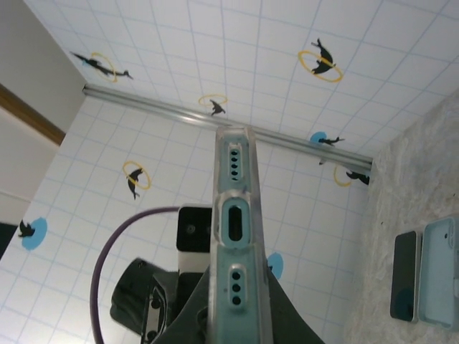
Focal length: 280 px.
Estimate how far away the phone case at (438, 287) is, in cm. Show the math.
Real size: about 15.0 cm
Edges: (438, 220), (438, 325)
Size in the image = 325 - 220 = 105 px
Depth = focal length * real size / size in the image = 280 * 15.0 / 105 = 40.0 cm
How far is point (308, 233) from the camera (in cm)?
80.3
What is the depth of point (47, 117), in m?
2.10
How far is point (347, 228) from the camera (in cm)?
80.5
